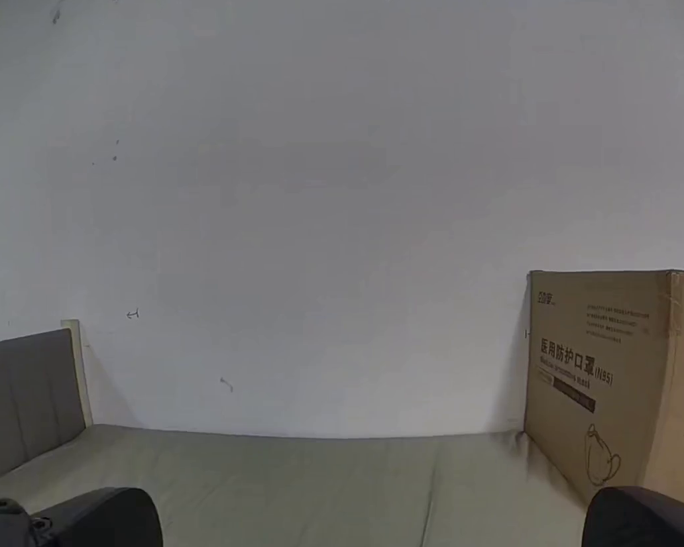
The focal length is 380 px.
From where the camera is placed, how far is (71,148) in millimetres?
1169

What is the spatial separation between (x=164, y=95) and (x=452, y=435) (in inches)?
57.58

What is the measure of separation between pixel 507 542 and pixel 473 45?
4.395 feet

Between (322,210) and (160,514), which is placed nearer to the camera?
(160,514)

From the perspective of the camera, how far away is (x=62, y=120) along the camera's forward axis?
3.865ft

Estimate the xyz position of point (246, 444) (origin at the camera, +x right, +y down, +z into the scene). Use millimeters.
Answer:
(-288, 495, 1011)

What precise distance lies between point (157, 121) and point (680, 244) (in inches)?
72.89

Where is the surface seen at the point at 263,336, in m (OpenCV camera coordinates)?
(-0.234, 0.184, 1.089)

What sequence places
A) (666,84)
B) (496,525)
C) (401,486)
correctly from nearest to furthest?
1. (496,525)
2. (401,486)
3. (666,84)

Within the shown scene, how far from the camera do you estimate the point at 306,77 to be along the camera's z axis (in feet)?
3.57

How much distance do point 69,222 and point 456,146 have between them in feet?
4.43

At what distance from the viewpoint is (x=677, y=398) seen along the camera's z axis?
0.41m

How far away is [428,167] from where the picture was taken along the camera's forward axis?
3.455 ft

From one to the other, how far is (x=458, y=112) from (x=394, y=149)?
23.5 cm

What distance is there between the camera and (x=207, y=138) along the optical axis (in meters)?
1.11

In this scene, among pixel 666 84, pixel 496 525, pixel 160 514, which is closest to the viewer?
pixel 496 525

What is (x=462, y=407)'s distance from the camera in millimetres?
1035

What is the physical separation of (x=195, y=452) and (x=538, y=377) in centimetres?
100.2

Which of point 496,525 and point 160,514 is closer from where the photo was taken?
point 496,525

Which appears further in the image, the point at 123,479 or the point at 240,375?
the point at 240,375

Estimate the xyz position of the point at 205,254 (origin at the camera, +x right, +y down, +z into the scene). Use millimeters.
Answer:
(-419, -64, 1110)

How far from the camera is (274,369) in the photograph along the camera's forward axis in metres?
1.08

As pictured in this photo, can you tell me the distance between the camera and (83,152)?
45.78 inches
